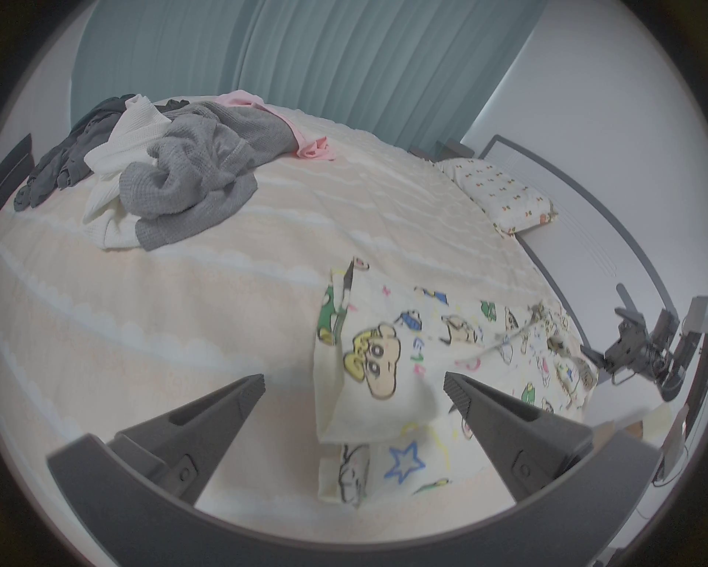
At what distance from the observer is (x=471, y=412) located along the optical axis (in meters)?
0.067

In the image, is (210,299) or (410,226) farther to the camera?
(410,226)

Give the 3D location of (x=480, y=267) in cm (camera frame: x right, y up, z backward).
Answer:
(23.9, 2.9, -31.8)

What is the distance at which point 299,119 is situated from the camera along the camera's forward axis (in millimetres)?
606

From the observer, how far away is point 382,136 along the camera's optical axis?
118.8 cm

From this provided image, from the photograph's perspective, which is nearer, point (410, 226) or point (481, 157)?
point (410, 226)

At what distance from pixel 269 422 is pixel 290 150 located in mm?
398

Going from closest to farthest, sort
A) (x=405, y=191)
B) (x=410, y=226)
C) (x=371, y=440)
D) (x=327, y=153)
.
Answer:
1. (x=371, y=440)
2. (x=410, y=226)
3. (x=327, y=153)
4. (x=405, y=191)

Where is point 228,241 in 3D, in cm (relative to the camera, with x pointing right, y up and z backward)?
(-10.8, 3.6, -14.6)

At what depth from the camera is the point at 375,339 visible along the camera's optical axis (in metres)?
0.118

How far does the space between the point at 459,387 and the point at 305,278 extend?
0.130 meters

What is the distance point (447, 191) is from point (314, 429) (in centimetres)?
83.2

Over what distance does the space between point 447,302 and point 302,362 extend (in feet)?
0.519

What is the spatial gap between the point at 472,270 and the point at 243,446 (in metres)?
0.361

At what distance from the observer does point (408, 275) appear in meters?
0.207

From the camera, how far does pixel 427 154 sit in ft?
4.323

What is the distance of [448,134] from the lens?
122.4cm

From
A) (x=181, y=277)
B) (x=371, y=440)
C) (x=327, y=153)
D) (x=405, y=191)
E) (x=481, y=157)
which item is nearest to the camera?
(x=371, y=440)

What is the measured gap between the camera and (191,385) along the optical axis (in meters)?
0.079

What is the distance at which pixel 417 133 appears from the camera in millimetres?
1227

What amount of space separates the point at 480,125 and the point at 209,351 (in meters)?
1.894

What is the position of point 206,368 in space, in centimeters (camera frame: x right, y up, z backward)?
(-8.5, -4.9, -8.9)
